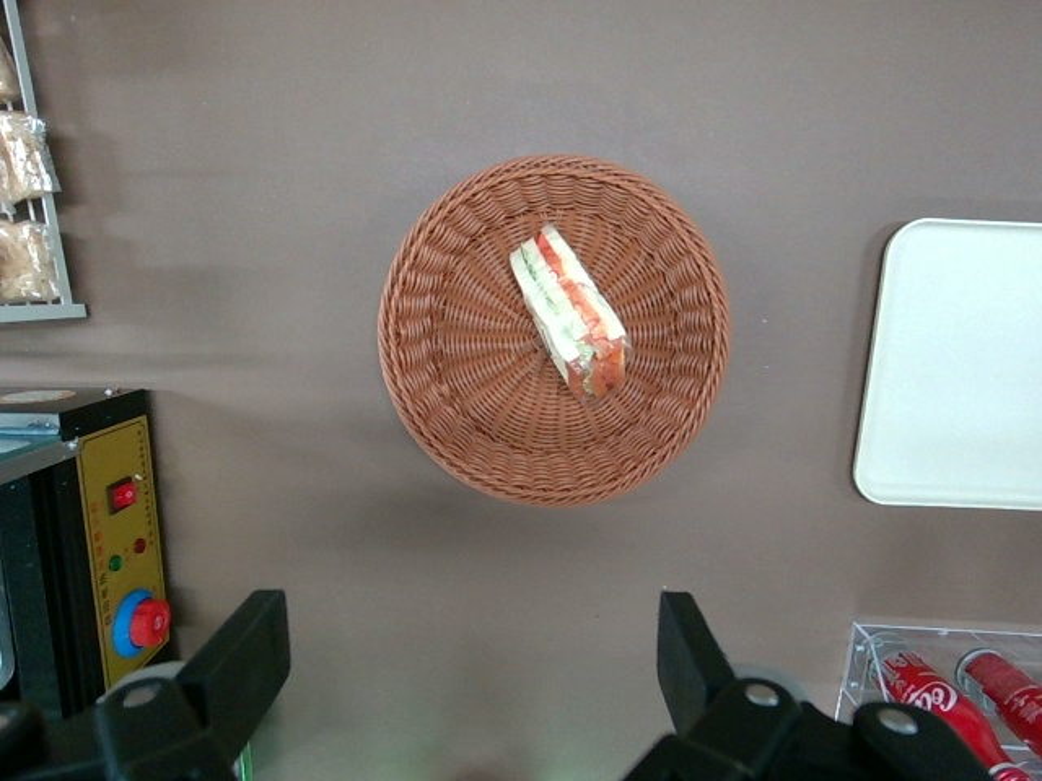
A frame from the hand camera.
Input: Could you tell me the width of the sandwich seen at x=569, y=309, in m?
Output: 0.053 m
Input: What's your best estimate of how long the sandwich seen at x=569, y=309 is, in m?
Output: 0.143 m
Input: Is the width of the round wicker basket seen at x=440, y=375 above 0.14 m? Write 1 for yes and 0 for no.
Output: 1
